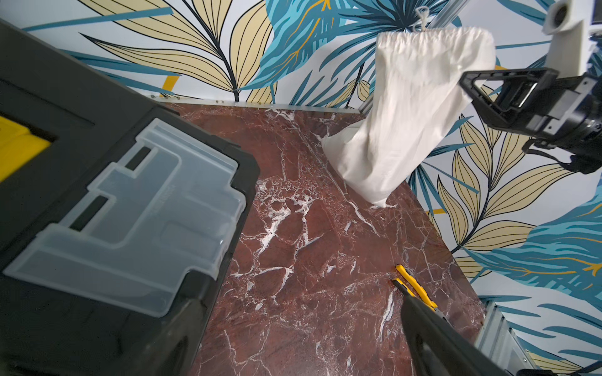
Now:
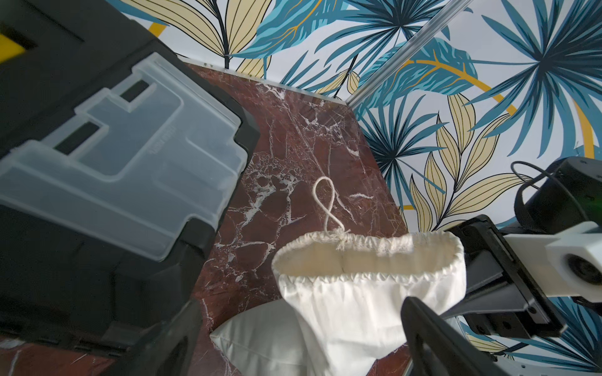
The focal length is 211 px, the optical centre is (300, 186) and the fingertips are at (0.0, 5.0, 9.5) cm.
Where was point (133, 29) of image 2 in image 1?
[136, 102]
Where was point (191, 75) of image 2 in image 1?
[189, 131]
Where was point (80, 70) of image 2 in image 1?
[92, 151]
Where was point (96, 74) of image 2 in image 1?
[105, 150]
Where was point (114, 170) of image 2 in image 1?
[120, 237]
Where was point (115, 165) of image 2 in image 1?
[121, 231]
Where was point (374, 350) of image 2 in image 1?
out of view
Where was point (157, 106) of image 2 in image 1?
[158, 168]
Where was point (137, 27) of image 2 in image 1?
[140, 99]
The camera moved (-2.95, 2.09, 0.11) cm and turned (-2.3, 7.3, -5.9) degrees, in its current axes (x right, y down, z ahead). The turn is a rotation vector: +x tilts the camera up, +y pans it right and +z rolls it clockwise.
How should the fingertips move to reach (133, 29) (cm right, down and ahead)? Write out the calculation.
In image 1: (136, 102)
Lens distortion: small
With the camera's turn undone = (136, 102) rotated by (2.3, -7.3, 5.9) degrees = (96, 61)
Disparity in x = 96 - 133 = -37 px
Pixels from centre = 96 - 300 = -204 px
Depth = (focal length * move right - pixels from centre * move ahead) / disparity = (211 * (-2.95) - (-204) * 0.11) / (-37) = (-622.45 - (-22.44)) / (-37) = -600.01 / (-37) = 16.2 cm
Right of the camera ~ -12.9 cm
Down from the camera ~ -11.4 cm
Offset = (right, down, depth) - fingertips = (-12.9, -11.4, 16.2) - (0.0, 5.0, 9.5) = (-12.9, -16.4, 6.7) cm
Would the fingertips close on that exact spot? no
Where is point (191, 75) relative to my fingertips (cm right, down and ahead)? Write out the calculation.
In image 1: (189, 131)
Lens distortion: small
With the camera's turn undone = (189, 131) rotated by (2.3, -7.3, 5.9) degrees = (158, 103)
Disparity in x = 158 - 191 = -33 px
Pixels from centre = 158 - 300 = -142 px
Depth = (focal length * move right - pixels from centre * move ahead) / disparity = (211 * (-2.95) - (-142) * 0.11) / (-33) = (-622.45 - (-15.62)) / (-33) = -606.83 / (-33) = 18.4 cm
Right of the camera ~ -9.6 cm
Down from the camera ~ -9.1 cm
Offset = (right, down, depth) - fingertips = (-9.6, -9.1, 18.4) - (0.0, 5.0, 9.5) = (-9.6, -14.1, 8.9) cm
Would the fingertips close on that exact spot? no
